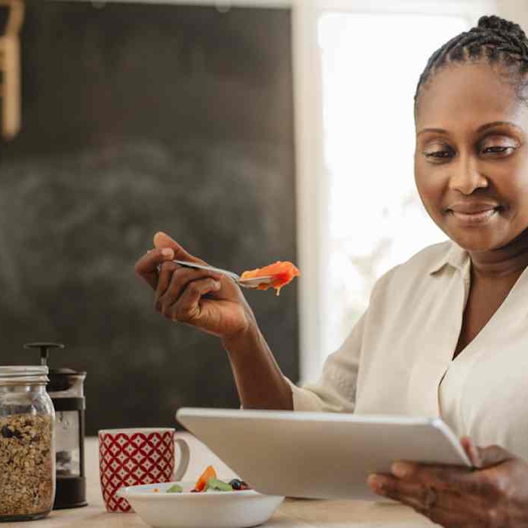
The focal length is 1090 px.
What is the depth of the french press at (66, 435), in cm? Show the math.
Endpoints: (51, 342), (81, 507)
Actual size ≈ 18.3 cm
Apparent size = √((81 - 51)² + (507 - 342)²) = 168 px
Depth = focal length · actual size / apparent size = 1090 · 18.3 / 168 = 118.7 cm
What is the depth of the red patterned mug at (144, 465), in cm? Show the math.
Endpoints: (98, 460), (190, 460)
Actual size ≈ 9.8 cm
Apparent size = 190 - 98 = 92 px
Depth = focal length · actual size / apparent size = 1090 · 9.8 / 92 = 116.1 cm
